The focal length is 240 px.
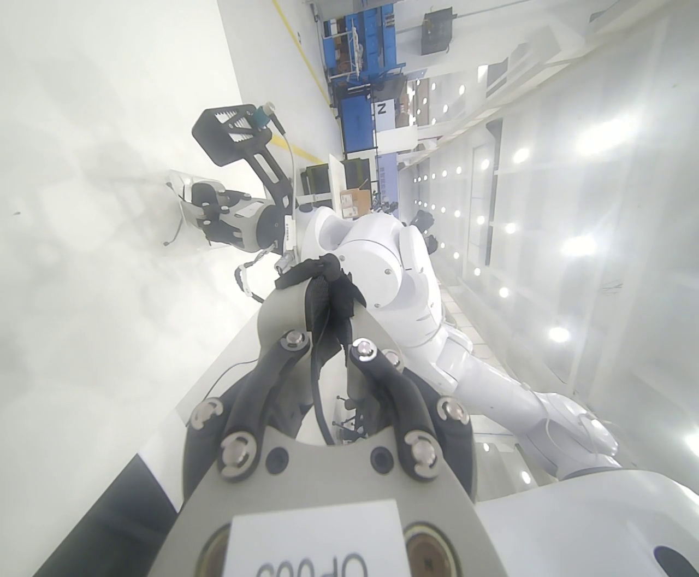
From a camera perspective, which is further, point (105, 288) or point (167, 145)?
point (167, 145)

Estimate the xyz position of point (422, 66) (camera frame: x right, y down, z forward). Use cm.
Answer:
(155.0, -394.8, 438.0)

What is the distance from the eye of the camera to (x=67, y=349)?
0.652 ft

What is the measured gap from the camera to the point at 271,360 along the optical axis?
0.08m

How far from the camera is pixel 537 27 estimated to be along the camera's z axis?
149.87 inches

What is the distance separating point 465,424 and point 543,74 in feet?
19.77

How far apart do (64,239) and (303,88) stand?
418.5cm

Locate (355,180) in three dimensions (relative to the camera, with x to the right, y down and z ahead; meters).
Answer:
(0.221, -1.233, 2.827)

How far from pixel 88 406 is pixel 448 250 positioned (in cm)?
718.8

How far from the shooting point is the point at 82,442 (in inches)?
7.97

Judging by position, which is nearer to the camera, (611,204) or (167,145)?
(167,145)

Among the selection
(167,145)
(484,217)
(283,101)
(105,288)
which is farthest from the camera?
(484,217)

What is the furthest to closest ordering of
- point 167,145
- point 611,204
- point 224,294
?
point 611,204 > point 224,294 > point 167,145

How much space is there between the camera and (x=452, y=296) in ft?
21.40

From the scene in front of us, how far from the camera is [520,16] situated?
12.506ft

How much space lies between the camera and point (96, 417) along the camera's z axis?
21.5cm

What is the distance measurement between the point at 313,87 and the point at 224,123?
4731 millimetres

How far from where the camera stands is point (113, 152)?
0.808ft

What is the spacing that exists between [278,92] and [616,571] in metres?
3.39

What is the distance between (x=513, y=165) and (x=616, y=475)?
579.8 cm

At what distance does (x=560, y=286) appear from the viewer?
4.02 meters

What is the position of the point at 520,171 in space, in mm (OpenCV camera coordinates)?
(3412, -2133, 4505)

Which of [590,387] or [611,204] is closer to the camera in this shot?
[611,204]
